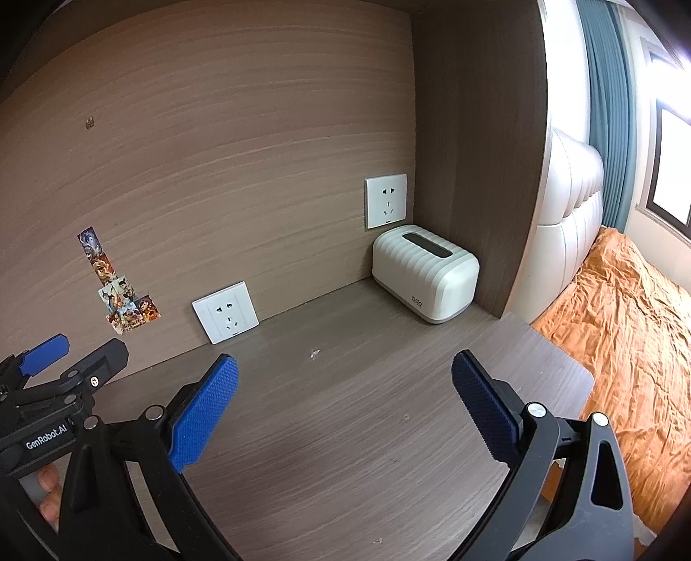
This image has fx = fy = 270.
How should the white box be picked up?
Gently, by its sides, without squeezing hard.

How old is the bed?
I can't tell from the photo.

does the camera sit more than 30 in from the cream tissue box at column 426, row 274
Return JSON.
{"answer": false}

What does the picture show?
Gripper jaws with blue pads are held over a wood-grain desk with a white rounded box and wall sockets, beside a bed with orange bedding.

